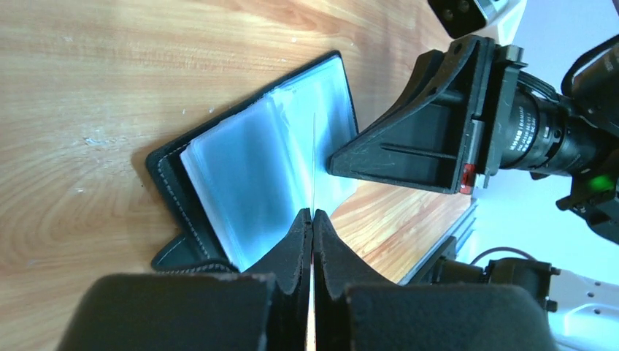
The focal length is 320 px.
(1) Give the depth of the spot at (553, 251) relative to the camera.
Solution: Roughly 64 centimetres.
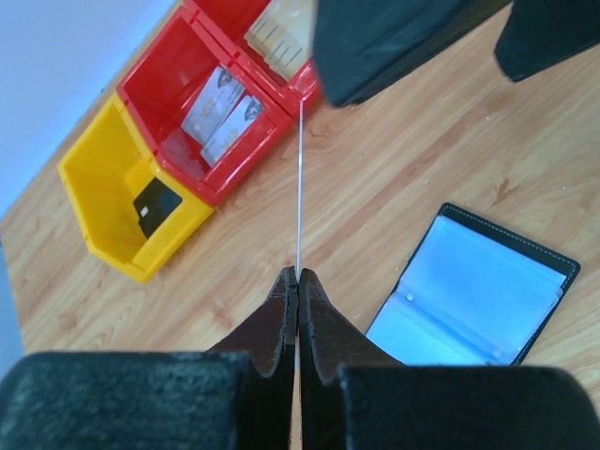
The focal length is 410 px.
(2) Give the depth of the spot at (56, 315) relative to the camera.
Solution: Roughly 55 centimetres.
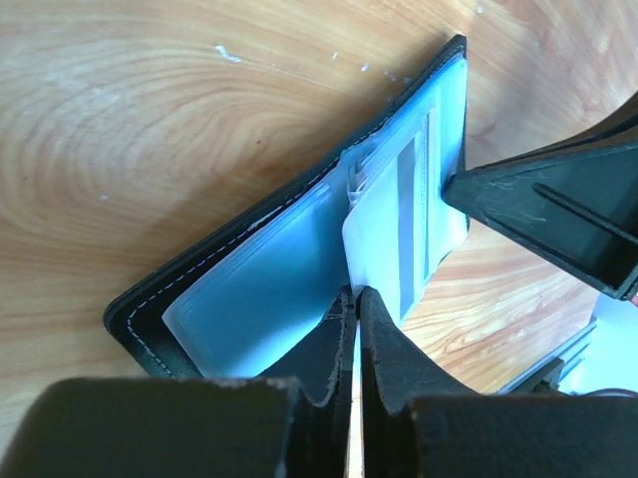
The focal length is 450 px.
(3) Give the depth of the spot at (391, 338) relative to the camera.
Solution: Roughly 10 centimetres.
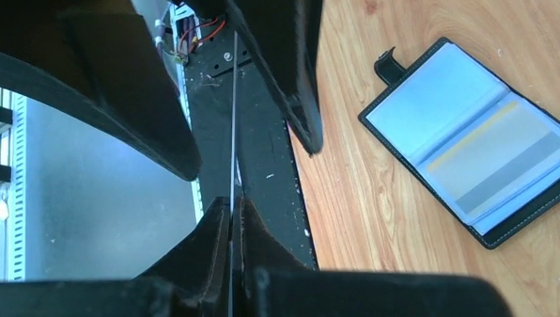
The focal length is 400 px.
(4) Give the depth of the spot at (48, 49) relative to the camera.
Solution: Roughly 9 centimetres.
